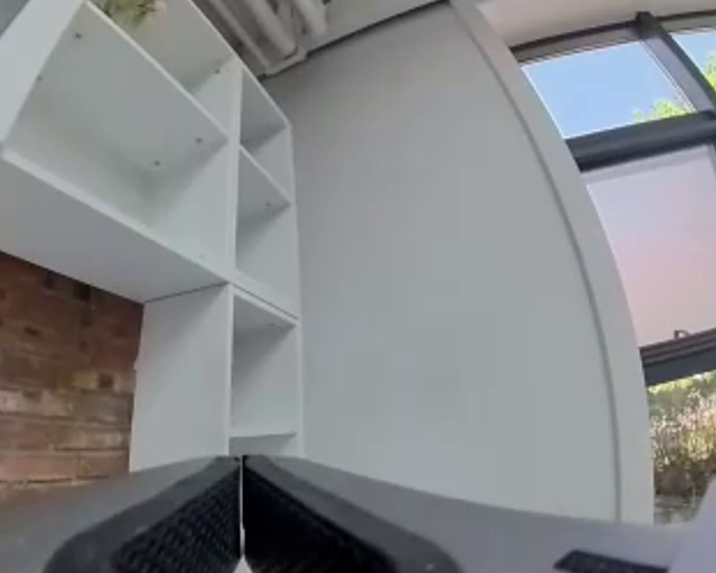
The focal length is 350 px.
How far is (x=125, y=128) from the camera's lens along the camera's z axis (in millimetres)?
561

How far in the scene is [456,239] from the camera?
113.8 centimetres

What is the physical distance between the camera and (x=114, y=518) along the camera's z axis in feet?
0.177

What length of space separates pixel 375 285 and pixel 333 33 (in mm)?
1287

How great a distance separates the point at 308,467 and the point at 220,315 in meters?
0.511

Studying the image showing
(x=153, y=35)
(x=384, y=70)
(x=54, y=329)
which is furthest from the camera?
(x=384, y=70)

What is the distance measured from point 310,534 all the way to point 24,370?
65.1 cm

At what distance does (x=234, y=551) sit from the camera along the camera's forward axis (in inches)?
3.68

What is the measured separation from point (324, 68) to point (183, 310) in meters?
1.486

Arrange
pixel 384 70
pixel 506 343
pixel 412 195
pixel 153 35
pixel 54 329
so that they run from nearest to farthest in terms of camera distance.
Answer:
pixel 54 329
pixel 153 35
pixel 506 343
pixel 412 195
pixel 384 70

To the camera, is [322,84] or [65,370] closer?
[65,370]

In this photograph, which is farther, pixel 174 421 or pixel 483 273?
pixel 483 273

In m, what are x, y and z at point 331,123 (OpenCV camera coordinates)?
(-0.086, -0.695, 1.424)

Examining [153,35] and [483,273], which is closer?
[153,35]

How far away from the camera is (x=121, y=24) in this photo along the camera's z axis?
51.4 centimetres

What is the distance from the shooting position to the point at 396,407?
40.54 inches

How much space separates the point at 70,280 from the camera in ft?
1.741

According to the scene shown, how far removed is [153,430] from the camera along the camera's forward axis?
52.7 centimetres

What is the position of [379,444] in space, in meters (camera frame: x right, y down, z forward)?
(0.080, 0.459, 1.006)

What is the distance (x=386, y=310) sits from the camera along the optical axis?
3.693 ft

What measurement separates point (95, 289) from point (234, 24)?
4.286 ft

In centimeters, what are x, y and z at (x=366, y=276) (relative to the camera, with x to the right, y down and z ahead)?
(2.8, -3.4, 117.7)

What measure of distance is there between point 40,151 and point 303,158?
1078 millimetres
